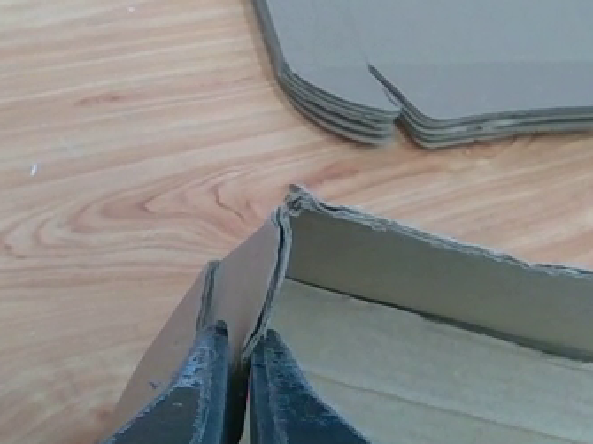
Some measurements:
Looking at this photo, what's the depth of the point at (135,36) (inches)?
Approximately 17.2 in.
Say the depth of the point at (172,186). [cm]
I'd say 39.8 cm.
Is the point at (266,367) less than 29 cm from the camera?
yes
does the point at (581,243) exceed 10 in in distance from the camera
yes
